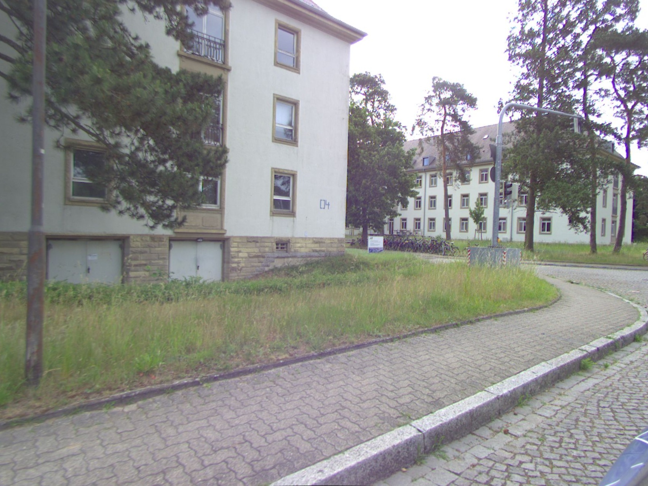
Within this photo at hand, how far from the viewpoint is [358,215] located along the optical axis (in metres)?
37.0

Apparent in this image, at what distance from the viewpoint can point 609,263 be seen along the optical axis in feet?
76.6

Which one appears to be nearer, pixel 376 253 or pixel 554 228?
pixel 376 253

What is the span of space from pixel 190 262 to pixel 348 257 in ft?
24.9

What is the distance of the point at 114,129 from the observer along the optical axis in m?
7.01

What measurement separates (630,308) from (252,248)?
47.0 ft

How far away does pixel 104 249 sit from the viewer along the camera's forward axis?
50.1 ft

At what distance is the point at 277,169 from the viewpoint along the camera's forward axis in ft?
64.1

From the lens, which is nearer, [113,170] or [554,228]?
[113,170]

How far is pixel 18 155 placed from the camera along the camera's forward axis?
43.4 feet

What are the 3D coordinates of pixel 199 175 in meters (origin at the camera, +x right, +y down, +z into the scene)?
(-3.49, -1.80, 11.22)

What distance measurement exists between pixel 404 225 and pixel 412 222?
1.87m

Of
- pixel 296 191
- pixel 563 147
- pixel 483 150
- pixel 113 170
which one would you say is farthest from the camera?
pixel 483 150

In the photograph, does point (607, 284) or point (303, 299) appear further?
point (607, 284)

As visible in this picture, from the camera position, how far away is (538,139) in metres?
26.7

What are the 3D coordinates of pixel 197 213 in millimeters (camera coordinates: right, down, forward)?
(-5383, -1200, 17080)

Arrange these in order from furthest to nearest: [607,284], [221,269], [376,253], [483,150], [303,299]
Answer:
[483,150]
[376,253]
[221,269]
[607,284]
[303,299]

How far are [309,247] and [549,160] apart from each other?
17459 mm

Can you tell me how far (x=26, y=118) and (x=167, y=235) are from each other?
397 inches

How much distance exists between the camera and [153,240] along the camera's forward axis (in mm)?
16013

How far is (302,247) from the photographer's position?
2062 cm

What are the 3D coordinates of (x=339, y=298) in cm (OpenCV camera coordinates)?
(25, 89, 676)

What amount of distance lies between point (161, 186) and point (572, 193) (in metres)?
23.9
